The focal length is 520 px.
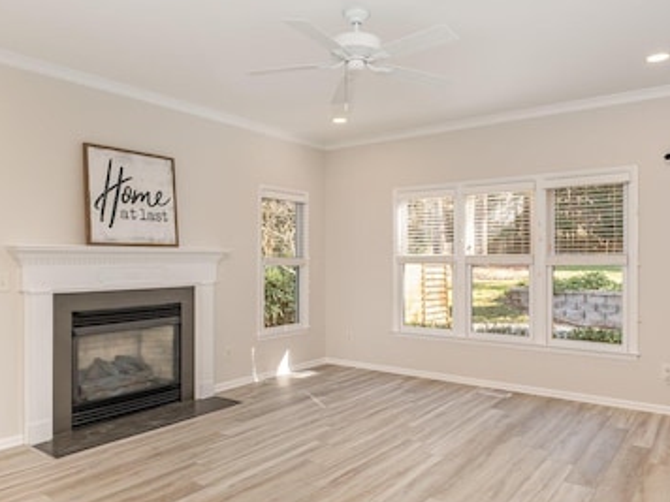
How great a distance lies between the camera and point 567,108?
16.5 feet

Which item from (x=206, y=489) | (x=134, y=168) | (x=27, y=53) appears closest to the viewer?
(x=206, y=489)

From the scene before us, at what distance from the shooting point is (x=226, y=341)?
5.43 meters

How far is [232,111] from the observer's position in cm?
531

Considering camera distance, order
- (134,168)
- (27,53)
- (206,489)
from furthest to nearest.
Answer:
(134,168) > (27,53) > (206,489)

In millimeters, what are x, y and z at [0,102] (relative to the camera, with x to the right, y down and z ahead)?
(-2397, -1063, 3807)

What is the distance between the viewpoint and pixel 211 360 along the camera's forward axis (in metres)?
5.12

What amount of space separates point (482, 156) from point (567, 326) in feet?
6.35

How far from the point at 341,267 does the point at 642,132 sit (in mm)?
3548

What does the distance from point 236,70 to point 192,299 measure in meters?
2.17

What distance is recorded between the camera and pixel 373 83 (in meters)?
4.43

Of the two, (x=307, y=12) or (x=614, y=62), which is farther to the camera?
(x=614, y=62)

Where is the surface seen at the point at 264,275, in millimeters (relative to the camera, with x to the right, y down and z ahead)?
(-799, 283, 5946)

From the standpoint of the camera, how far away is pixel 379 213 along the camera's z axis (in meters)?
6.32

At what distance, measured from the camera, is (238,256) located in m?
5.57

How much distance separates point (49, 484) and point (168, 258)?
2094 millimetres

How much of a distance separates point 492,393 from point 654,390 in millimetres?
1405

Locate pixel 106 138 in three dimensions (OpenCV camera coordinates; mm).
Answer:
(-1916, -942, 4431)

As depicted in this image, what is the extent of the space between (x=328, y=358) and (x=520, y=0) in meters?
4.79

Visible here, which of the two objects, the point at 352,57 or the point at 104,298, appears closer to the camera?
the point at 352,57

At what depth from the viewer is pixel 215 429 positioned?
13.6 feet

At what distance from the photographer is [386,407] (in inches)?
188
